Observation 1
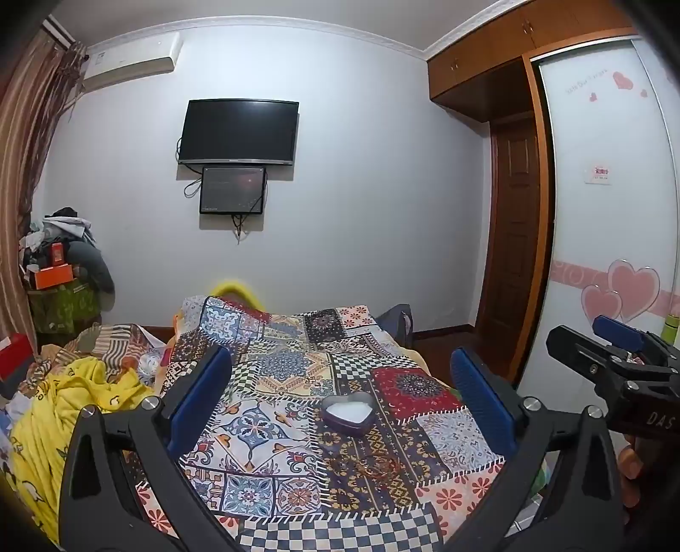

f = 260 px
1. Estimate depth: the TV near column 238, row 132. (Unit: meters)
1.31m.
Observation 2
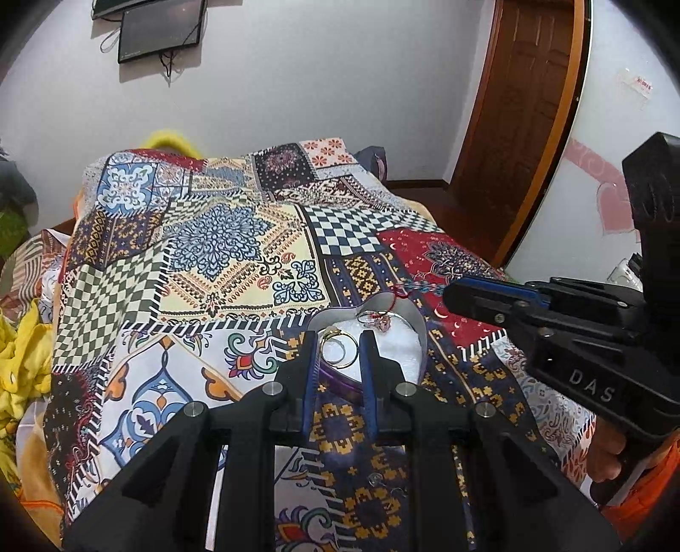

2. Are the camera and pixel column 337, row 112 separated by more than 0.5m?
Yes.
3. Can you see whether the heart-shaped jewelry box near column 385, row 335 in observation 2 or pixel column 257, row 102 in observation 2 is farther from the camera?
Pixel column 257, row 102 in observation 2.
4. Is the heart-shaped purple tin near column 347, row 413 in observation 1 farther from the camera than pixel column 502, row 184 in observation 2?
No.
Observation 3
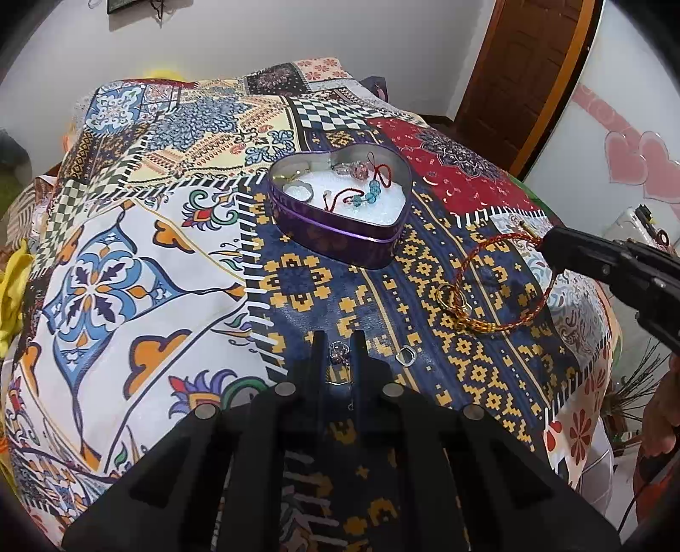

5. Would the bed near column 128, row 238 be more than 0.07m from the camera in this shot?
Yes.
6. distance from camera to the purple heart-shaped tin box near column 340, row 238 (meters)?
0.15m.
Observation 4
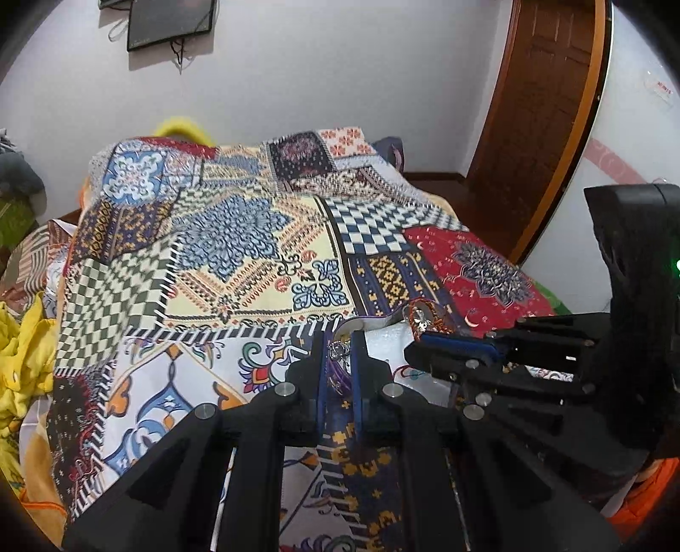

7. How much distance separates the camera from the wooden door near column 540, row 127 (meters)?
1.12m.
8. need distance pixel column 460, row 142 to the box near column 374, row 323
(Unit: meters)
2.09m.
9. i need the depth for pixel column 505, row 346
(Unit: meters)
0.12m.
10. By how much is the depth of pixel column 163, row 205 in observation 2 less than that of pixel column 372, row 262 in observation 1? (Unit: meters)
1.43m.
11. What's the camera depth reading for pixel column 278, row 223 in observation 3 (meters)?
0.17m.
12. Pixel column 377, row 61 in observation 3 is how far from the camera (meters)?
1.19m.
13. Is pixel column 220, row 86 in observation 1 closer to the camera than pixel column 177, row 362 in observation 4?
No.
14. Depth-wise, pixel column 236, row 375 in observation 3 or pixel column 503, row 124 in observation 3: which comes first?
Pixel column 236, row 375 in observation 3.
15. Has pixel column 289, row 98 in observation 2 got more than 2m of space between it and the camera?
No.
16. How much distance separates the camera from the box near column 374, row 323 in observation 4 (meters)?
0.20m.
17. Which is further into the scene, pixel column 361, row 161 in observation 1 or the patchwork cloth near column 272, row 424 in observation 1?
Pixel column 361, row 161 in observation 1.
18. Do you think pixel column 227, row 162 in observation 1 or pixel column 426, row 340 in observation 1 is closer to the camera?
Pixel column 227, row 162 in observation 1.
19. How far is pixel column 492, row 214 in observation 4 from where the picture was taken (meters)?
1.72m.
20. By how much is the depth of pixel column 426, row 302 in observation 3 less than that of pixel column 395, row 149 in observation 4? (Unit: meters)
1.14m.
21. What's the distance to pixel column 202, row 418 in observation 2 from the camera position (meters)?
0.06m.
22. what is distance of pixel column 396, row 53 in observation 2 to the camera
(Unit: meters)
1.11m.
